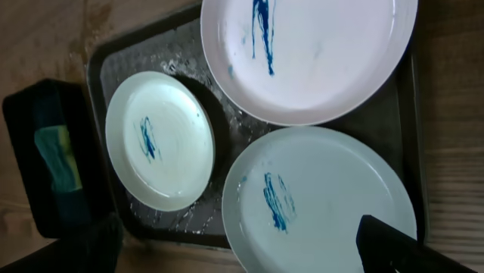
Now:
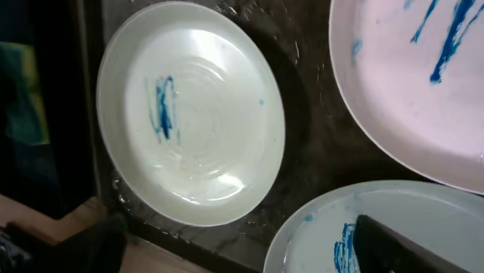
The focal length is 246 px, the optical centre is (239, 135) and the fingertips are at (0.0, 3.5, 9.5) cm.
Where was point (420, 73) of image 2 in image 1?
[264, 72]
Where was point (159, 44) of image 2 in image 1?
[137, 100]
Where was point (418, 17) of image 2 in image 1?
[250, 46]
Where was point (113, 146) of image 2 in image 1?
[121, 175]
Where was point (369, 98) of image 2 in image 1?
[247, 94]
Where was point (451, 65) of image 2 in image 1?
[275, 64]
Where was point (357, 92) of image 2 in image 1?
[238, 92]
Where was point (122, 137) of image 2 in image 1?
[126, 166]
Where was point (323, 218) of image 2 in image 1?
[252, 175]
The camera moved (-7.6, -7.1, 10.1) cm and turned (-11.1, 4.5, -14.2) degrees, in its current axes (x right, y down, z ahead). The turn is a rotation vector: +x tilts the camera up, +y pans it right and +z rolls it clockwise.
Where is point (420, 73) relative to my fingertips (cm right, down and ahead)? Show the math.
Match in image 1: (264, 72)
Lens distortion: small
Without the rotation = (264, 72) rotated by (11.1, -4.5, 14.2) degrees = (267, 25)
Disparity in x = 267 - 420 = -153 px
Pixels from centre = 267 - 239 = 28 px
Depth = (focal length * move right - pixels from centre * move ahead) / disparity = (246 * (-7.6) - 28 * 10.1) / (-153) = (-1869.6 - 282.8) / (-153) = -2152.4 / (-153) = 14.1 cm
Right of the camera = (x - centre x) * depth / focal length = (420 - 239) * 14.1 / 246 = 10.4 cm
Down from the camera = (y - centre y) * depth / focal length = (73 - 135) * 14.1 / 246 = -3.6 cm
From the fingertips = (right, down, depth) - fingertips = (10.4, -3.6, 14.1) - (0.0, 3.5, 9.5) = (10.4, -7.1, 4.6) cm
If I closed now, would that point be between the fingertips? no
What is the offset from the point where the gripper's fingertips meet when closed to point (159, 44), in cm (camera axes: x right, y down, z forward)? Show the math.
Match in image 1: (137, 100)
Lens distortion: small
Without the rotation = (137, 100) rotated by (11.1, -4.5, 14.2) degrees = (126, 18)
Disparity in x = 126 - 159 = -33 px
Pixels from centre = 126 - 239 = -113 px
Depth = (focal length * move right - pixels from centre * move ahead) / disparity = (246 * (-7.6) - (-113) * 10.1) / (-33) = (-1869.6 - (-1141.3)) / (-33) = -728.3 / (-33) = 22.1 cm
Right of the camera = (x - centre x) * depth / focal length = (159 - 239) * 22.1 / 246 = -7.2 cm
Down from the camera = (y - centre y) * depth / focal length = (44 - 135) * 22.1 / 246 = -8.2 cm
From the fingertips = (right, down, depth) - fingertips = (-7.2, -8.2, 22.1) - (0.0, 3.5, 9.5) = (-7.2, -11.7, 12.6) cm
If I closed now, would that point be between the fingertips? no
